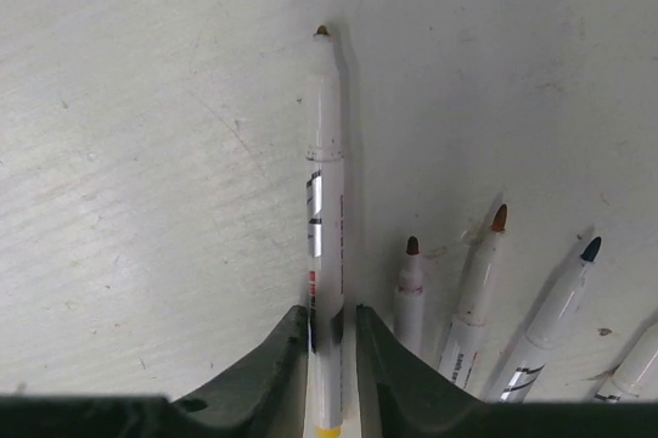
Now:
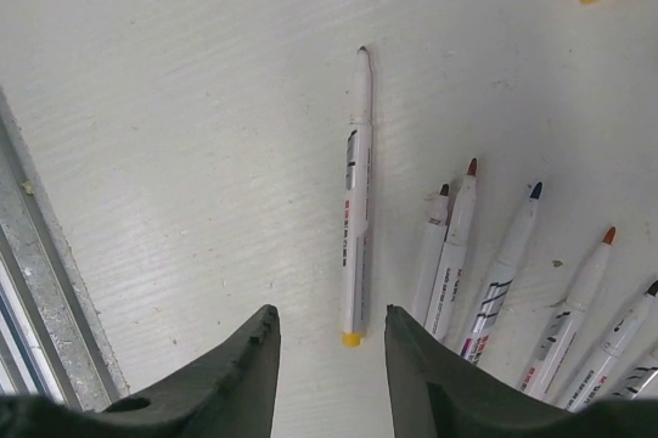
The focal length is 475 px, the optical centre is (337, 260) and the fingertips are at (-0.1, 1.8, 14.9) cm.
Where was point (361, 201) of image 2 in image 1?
[334, 270]
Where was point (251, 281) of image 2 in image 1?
[184, 360]
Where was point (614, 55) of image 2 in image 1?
out of view
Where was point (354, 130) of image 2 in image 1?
[316, 172]
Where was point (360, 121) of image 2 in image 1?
[326, 156]
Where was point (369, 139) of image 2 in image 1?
[340, 181]
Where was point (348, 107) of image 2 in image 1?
[304, 129]
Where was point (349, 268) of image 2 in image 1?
[321, 356]
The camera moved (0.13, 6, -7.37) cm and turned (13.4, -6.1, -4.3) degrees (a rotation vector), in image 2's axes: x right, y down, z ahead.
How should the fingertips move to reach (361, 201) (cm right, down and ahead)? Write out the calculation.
Same point in image 1: (334, 270)
Lens distortion: small
Corrected for the turn = (334, 270) rotated by (-13.4, 6.1, 4.3) degrees = (381, 386)
Parallax in y = 386 − 201 = 185 px
Pixels from centre = 386 − 260 = 126 px
Depth = (focal length × move down − pixels from centre × move ahead) ÷ parallax = (475 × 6 − 126 × (-7.37)) ÷ 185 = (2850 − (-928.62)) ÷ 185 = 3778.62 ÷ 185 = 20.4 cm
Right of the camera = (x − centre x) × depth ÷ focal length = (361 − 337) × 20.4 ÷ 475 = 1.0 cm
Down from the camera = (y − centre y) × depth ÷ focal length = (201 − 260) × 20.4 ÷ 475 = -2.5 cm
Offset = (right, down, depth) − fingertips = (1.0, -2.5, 20.4) − (-0.1, 1.8, 14.9) = (1.1, -4.3, 5.5) cm
Is that point where the fingertips would close? no
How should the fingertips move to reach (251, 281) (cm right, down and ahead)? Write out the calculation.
Same point in image 1: (184, 360)
Lens distortion: small
Corrected for the turn = (184, 360) rotated by (-13.4, 6.1, 4.3) degrees = (217, 468)
Parallax in y = 468 − 281 = 187 px
Pixels from centre = 468 − 260 = 208 px
Depth = (focal length × move down − pixels from centre × move ahead) ÷ parallax = (475 × 6 − 208 × (-7.37)) ÷ 187 = (2850 − (-1532.96)) ÷ 187 = 4382.96 ÷ 187 = 23.4 cm
Right of the camera = (x − centre x) × depth ÷ focal length = (251 − 337) × 23.4 ÷ 475 = -4.2 cm
Down from the camera = (y − centre y) × depth ÷ focal length = (281 − 260) × 23.4 ÷ 475 = 1.0 cm
Offset = (right, down, depth) − fingertips = (-4.2, 1.0, 23.4) − (-0.1, 1.8, 14.9) = (-4.1, -0.8, 8.5) cm
Is that point where the fingertips would close? no
